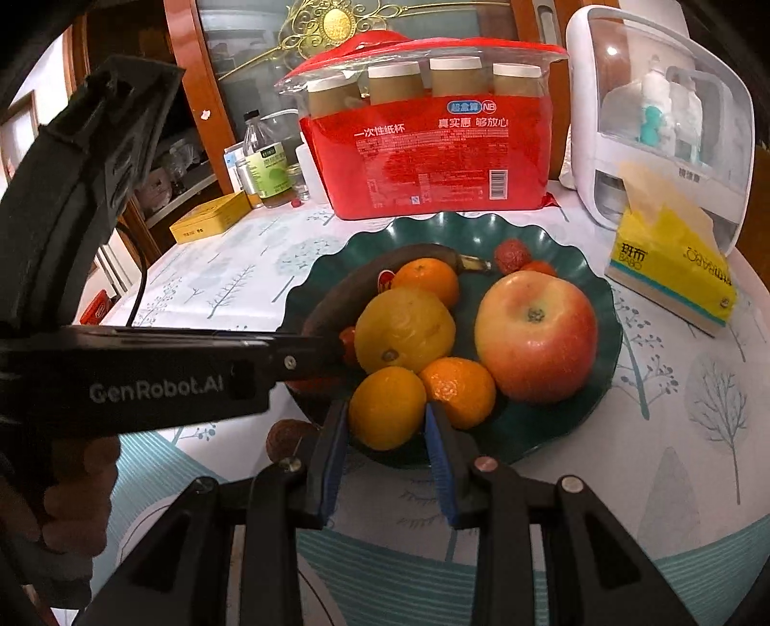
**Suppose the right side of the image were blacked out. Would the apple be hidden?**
yes

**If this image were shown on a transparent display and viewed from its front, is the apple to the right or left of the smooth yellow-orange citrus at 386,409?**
right

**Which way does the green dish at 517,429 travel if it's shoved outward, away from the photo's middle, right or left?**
right

